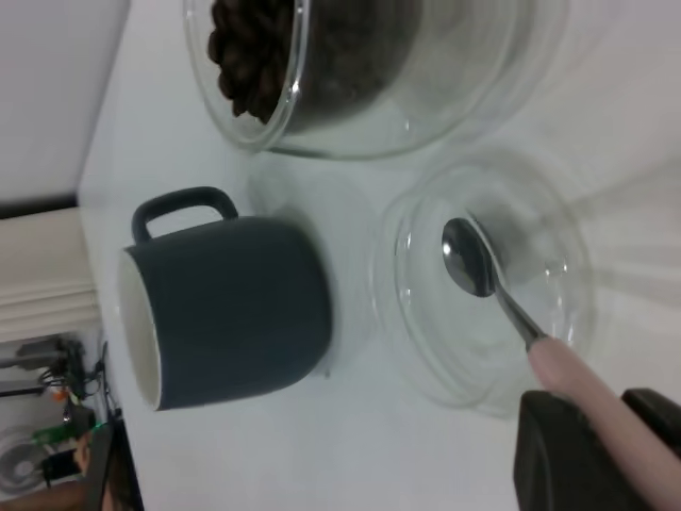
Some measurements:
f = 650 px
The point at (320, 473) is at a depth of 37 cm.
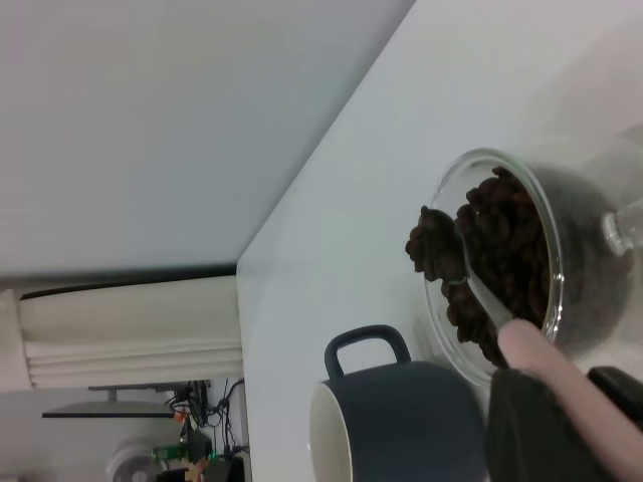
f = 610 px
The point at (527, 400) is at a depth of 11 cm.
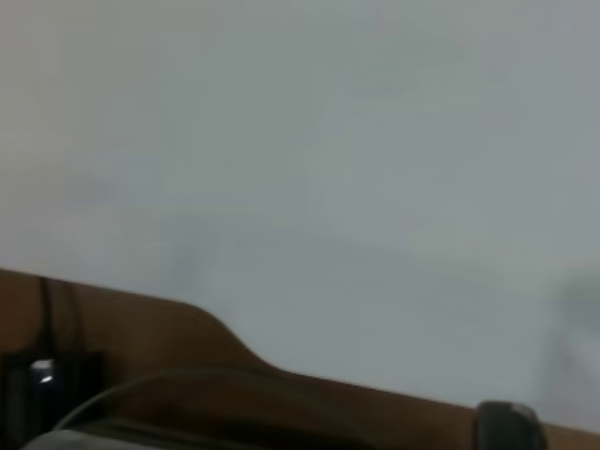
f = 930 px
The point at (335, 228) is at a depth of 48 cm.
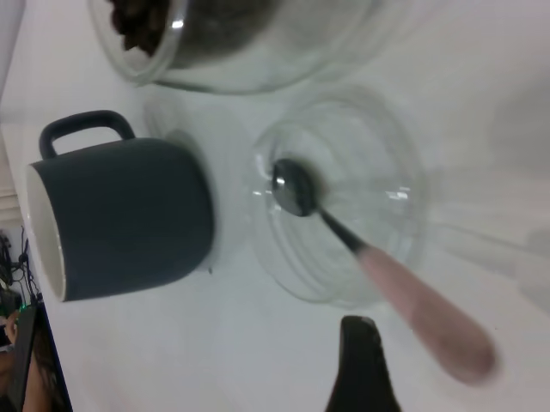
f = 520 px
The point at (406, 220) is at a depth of 19 cm.
